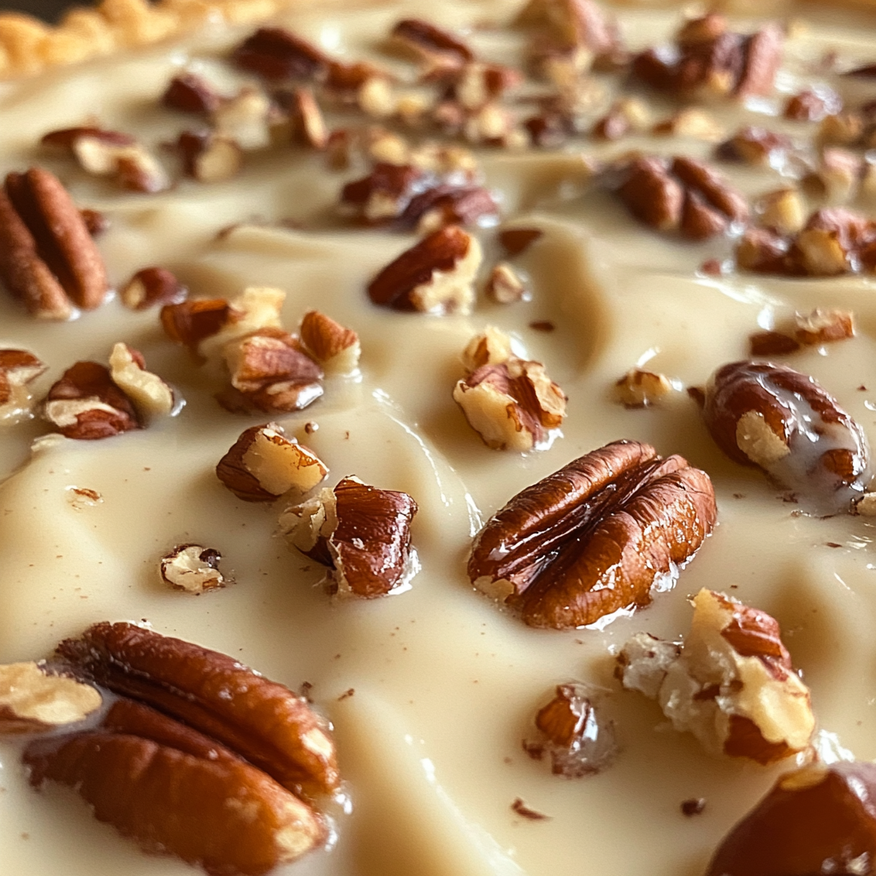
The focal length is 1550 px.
Query: depth from camera for the pecan half @ (212,699)
I need it in centimetres. Return JSON.
Result: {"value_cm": 14.6}
